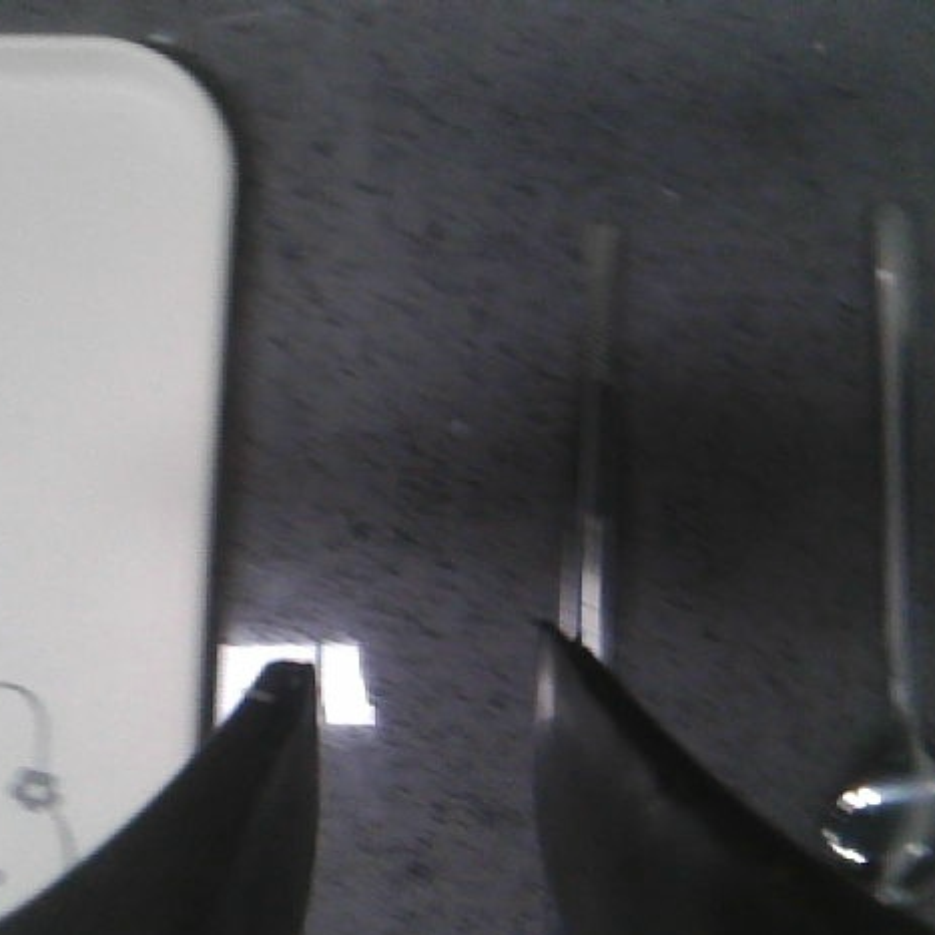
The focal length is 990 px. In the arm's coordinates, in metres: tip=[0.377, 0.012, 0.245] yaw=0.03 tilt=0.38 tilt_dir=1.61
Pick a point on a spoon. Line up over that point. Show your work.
Spoon: at (897, 827)
Spot straight below the gripper: (438, 599)
Offset right in the picture ~ 0.112 m
Offset up in the picture ~ -0.059 m
Picture right, in the arm's axes = (cos(yaw), sin(yaw)) = (cos(0.03), sin(0.03)) = (1.000, 0.030)
Picture up, in the arm's axes = (-sin(yaw), cos(yaw)) = (-0.030, 1.000)
Move = offset right * picture right + offset up * picture up = 0.112 * (1.000, 0.030) + (-0.059) * (-0.030, 1.000) = (0.114, -0.056) m
Goal = tip + move = (0.377, 0.012) + (0.114, -0.056) = (0.491, -0.044) m
Length of the move = sqrt(0.114**2 + (-0.056)**2) = 0.127 m
Already lined up (within 0.02 m)? 0.127 >= 0.02, so no
